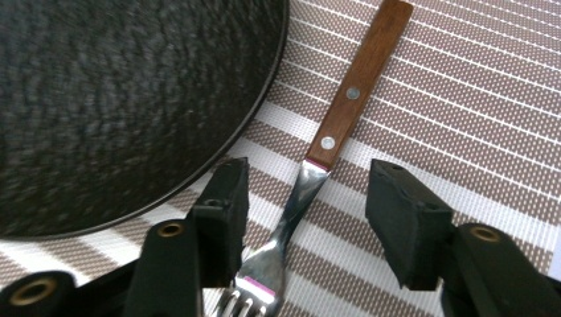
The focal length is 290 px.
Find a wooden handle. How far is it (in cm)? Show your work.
Position in the image: (390, 20)
Edge pixels: (345, 75), (372, 89)
Apparent size = sqrt((372 - 345)^2 + (89 - 75)^2) = 30 px
Physical size ≈ 1.4 cm
Depth = focal length * physical size / apparent size = 290 * 1.4 / 30 = 13.5 cm
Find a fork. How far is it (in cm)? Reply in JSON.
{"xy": [254, 299], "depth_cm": 12.5}
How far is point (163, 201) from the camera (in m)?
0.12
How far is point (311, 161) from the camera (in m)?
0.13
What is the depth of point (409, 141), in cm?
13.8
